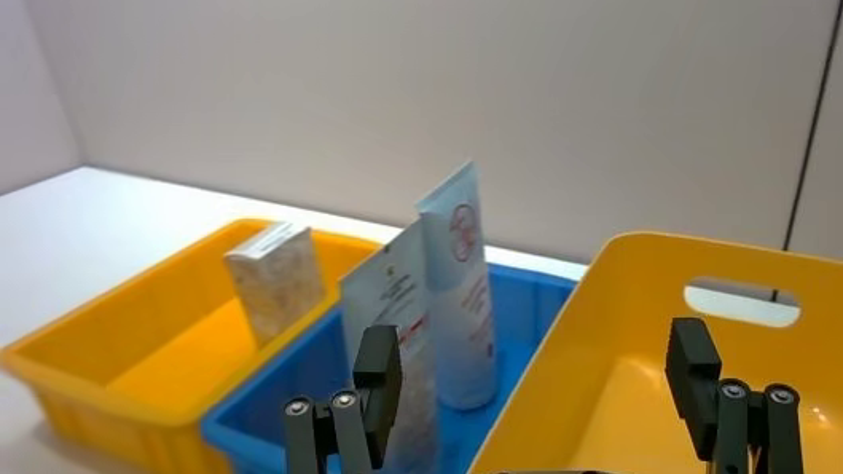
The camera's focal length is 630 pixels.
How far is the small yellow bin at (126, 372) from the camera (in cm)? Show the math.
True size: about 22.3 cm
Edge pixels: (95, 448), (240, 221)
Apparent size = sqrt((240 - 95)^2 + (448 - 221)^2) = 269 px
Depth = focal length * true size / apparent size = 630 * 22.3 / 269 = 52.2 cm
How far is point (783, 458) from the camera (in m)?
0.141
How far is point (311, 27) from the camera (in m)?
0.611
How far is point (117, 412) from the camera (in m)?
0.369
